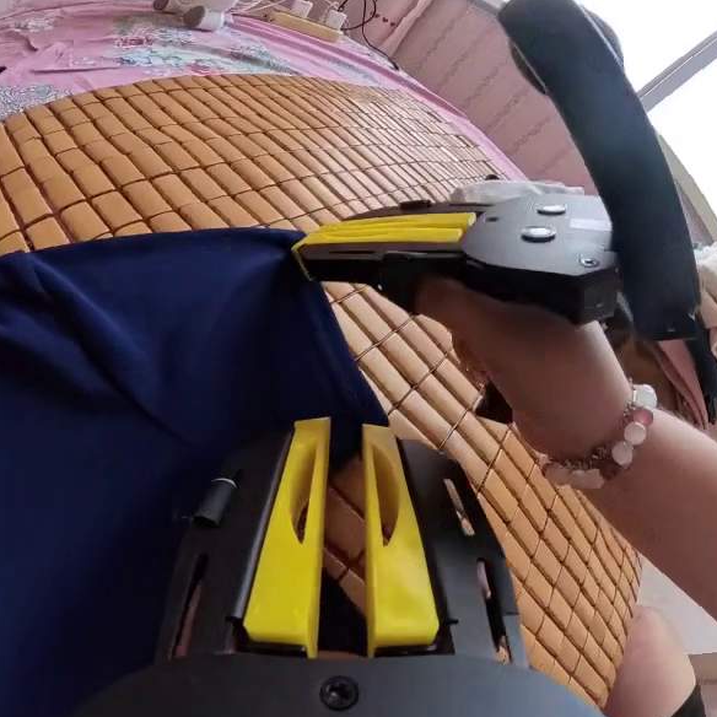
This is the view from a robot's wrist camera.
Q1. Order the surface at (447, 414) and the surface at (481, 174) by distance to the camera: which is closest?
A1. The surface at (447, 414)

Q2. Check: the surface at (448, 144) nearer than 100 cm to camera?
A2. Yes

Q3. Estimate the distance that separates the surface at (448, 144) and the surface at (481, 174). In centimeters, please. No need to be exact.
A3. Roughly 8 cm

